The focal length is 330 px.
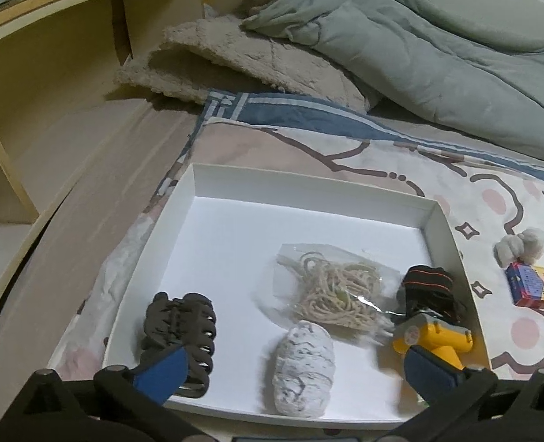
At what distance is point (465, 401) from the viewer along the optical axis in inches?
2.56

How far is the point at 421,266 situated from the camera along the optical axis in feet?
0.949

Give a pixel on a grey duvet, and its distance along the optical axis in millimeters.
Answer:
(451, 51), 655 millimeters

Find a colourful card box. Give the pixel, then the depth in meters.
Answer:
[537,287], 0.317 meters

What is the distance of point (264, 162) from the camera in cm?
48.0

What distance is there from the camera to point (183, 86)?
0.602 m

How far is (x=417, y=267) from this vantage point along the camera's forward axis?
29.1 centimetres

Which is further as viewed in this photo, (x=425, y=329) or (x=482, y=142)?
(x=482, y=142)

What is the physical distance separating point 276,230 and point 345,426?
0.238 metres

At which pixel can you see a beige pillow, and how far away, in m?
[248, 68], 0.545 m

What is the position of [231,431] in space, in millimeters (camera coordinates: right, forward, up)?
(-35, 222, -165)

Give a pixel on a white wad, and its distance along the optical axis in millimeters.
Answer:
[302,368], 229 millimeters

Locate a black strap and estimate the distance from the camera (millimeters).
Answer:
[429, 291], 273 millimeters

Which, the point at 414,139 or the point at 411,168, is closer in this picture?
the point at 411,168

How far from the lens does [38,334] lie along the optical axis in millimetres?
285

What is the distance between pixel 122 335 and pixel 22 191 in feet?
0.907

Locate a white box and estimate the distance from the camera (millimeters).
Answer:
[305,181], 400 millimeters

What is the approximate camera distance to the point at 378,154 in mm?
509

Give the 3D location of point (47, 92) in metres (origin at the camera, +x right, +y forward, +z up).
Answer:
(-0.527, 0.604, 0.325)

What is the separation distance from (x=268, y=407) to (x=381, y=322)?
0.126 m

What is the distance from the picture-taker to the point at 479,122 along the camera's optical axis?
0.601 metres

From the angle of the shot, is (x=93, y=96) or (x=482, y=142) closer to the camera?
(x=482, y=142)

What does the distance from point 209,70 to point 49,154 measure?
13.46 inches
